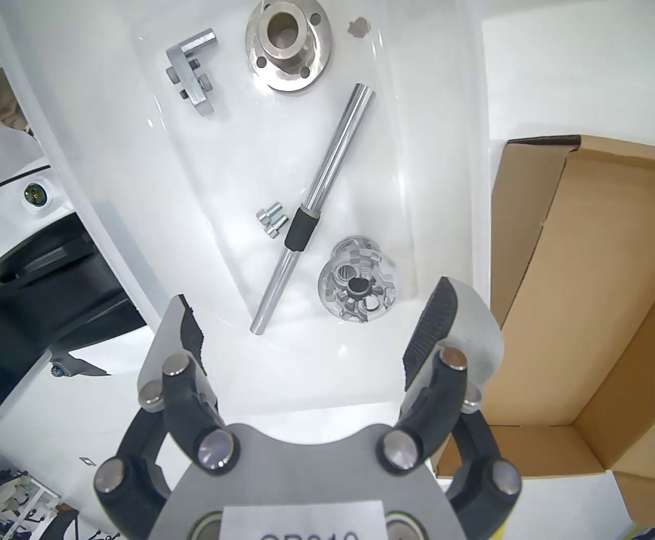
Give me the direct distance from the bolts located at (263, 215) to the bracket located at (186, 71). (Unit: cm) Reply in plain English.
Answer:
Straight line: 11.3 centimeters.
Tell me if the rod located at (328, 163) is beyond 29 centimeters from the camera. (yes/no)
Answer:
No
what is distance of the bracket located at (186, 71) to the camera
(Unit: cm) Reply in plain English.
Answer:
Roughly 15.9 centimeters.
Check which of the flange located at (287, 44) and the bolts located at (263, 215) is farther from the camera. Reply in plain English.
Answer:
Looks like the bolts.
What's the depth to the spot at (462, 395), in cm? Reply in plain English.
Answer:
Looks like 7.0 centimeters.
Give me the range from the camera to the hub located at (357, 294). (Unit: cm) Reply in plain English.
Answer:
Maybe 17.5 centimeters.
